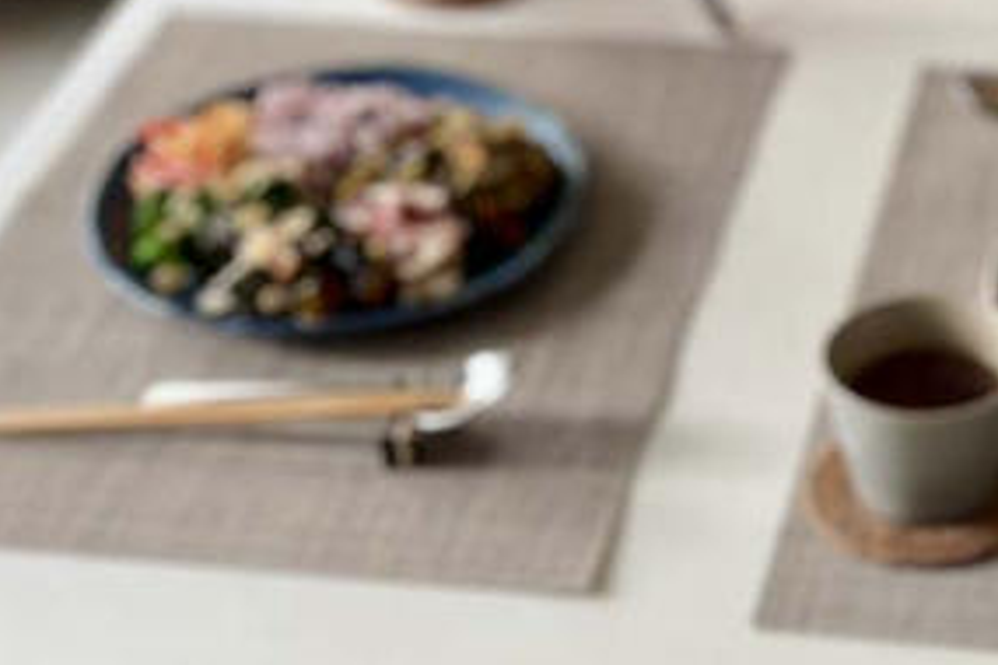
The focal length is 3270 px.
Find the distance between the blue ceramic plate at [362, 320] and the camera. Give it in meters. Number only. 1.34
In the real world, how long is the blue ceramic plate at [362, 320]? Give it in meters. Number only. 0.21
